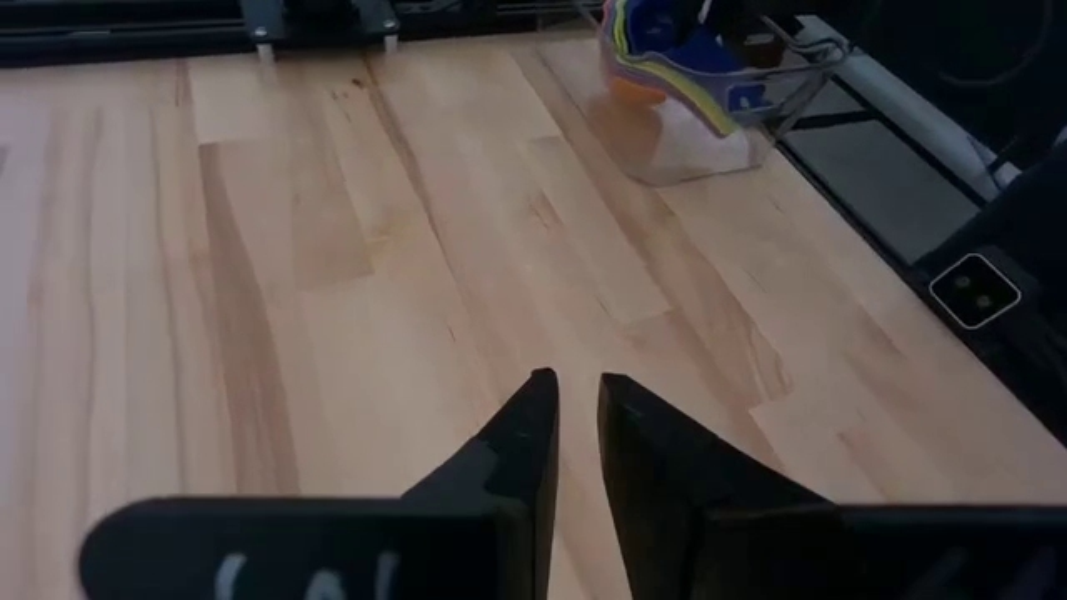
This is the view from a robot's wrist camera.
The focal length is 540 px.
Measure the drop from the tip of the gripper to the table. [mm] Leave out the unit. 182
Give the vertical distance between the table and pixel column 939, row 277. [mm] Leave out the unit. 24
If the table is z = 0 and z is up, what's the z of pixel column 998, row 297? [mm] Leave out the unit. 40
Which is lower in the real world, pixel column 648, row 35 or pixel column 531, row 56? pixel column 531, row 56
